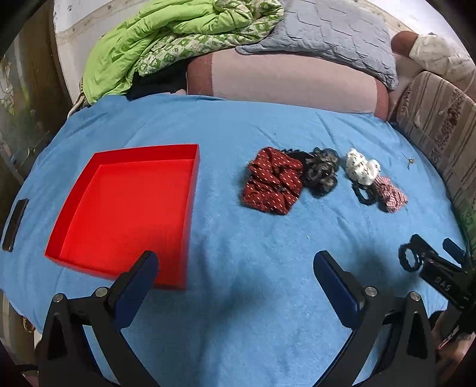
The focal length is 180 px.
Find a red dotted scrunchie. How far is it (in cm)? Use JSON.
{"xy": [272, 185], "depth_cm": 24.2}
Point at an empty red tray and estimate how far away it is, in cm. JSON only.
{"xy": [125, 214], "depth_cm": 24.5}
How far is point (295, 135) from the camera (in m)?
0.394
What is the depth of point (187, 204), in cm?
22.7
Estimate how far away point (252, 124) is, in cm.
42.0
